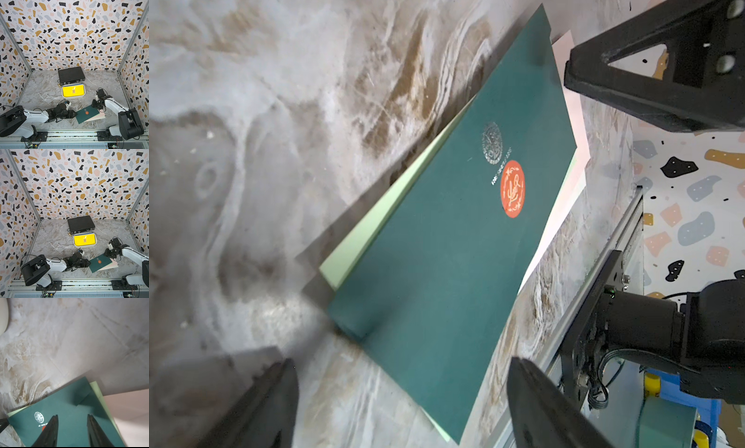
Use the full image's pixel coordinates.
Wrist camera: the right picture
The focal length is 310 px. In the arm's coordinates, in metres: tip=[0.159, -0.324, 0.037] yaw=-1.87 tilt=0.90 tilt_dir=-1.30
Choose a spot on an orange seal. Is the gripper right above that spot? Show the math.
Orange seal: at (512, 188)
Where the gripper would land: (353, 349)
Error right in the picture ≈ 0.109 m
Error up in the picture ≈ 0.053 m
Picture right, in the arm's axes = (cos(yaw), sin(yaw)) = (cos(-1.87), sin(-1.87)) = (-0.295, -0.956)
Picture up, in the arm's axes = (-sin(yaw), cos(yaw)) = (0.956, -0.295)
Move = error right × picture right + error up × picture up = 0.109 × (-0.295, -0.956) + 0.053 × (0.956, -0.295) = (0.019, -0.120) m
New position = tip + move = (0.159, -0.324) + (0.019, -0.120) = (0.178, -0.444) m
Distance to move = √(0.019² + (-0.120)²) = 0.121 m
Lined up (within 0.02 m)? 0.121 ≥ 0.02, so no
